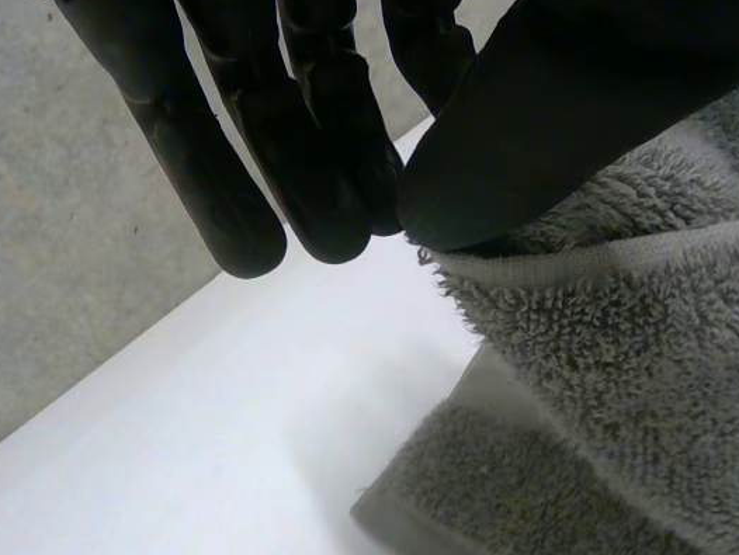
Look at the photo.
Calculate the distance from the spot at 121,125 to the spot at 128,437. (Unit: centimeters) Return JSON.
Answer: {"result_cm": 35}
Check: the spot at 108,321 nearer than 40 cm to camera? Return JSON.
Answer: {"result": false}
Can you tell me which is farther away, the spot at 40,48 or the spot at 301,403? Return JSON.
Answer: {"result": "spot at 40,48"}
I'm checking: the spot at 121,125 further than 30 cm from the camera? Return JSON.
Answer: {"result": true}
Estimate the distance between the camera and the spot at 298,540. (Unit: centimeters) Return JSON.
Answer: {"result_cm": 26}
